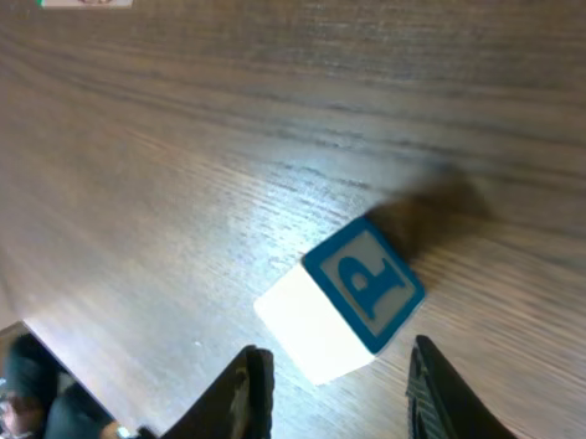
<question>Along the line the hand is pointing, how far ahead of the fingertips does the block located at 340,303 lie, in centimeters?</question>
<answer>Approximately 0.7 centimeters.</answer>
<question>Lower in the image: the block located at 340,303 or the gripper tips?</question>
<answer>The gripper tips.</answer>
